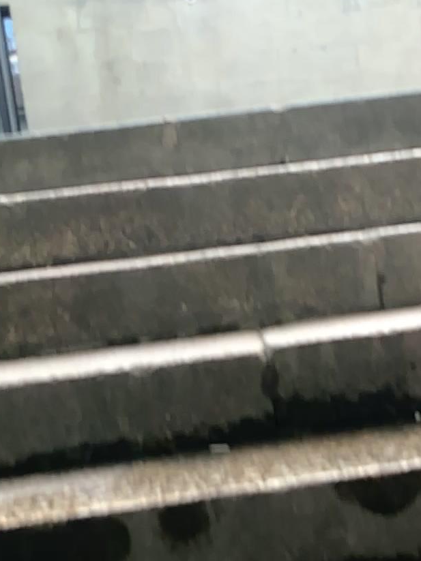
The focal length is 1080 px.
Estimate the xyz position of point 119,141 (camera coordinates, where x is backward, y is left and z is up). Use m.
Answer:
(-2.72, 0.22, 0.34)

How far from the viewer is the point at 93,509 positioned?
1647mm

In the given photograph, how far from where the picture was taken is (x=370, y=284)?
86.5 inches

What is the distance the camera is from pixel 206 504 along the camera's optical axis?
163 cm

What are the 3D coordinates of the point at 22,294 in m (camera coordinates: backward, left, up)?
(-2.21, 0.37, -0.03)

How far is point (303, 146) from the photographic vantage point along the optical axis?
262 centimetres

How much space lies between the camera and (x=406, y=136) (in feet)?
8.65

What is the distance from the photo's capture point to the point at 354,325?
201cm

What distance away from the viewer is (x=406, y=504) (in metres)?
1.62

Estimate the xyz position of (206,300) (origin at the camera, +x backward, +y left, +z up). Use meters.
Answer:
(-2.16, 0.01, -0.04)

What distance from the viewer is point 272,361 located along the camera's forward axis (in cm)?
193

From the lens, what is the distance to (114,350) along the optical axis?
6.50 feet
